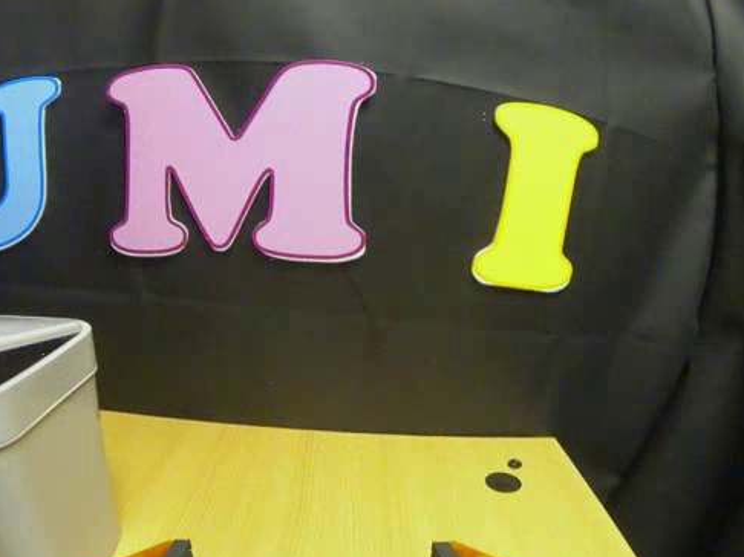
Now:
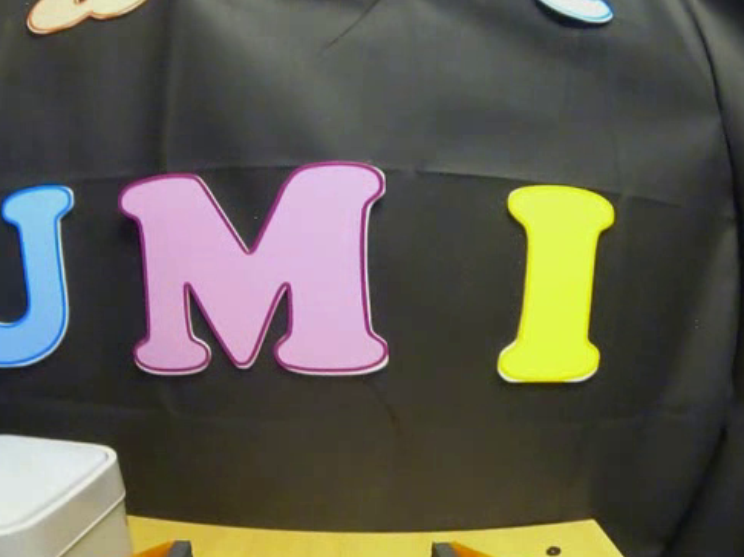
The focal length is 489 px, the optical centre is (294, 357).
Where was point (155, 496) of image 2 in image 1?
[122, 388]
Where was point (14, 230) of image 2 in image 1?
out of view
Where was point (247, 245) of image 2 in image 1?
[233, 132]
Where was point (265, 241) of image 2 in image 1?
[251, 128]
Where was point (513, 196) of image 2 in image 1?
[501, 109]
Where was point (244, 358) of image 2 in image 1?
[221, 241]
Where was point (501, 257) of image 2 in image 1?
[483, 164]
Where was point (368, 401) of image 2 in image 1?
[342, 292]
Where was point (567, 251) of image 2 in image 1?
[548, 166]
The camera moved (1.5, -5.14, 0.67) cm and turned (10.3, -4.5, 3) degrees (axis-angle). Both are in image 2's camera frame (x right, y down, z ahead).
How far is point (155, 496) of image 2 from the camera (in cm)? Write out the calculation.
In image 1: (122, 388)
Lens distortion: too large to triangulate
Estimated depth ≈ 75.7 cm
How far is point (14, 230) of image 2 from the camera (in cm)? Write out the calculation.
In image 1: out of view, so can't triangulate
Estimated depth ≈ 62.1 cm
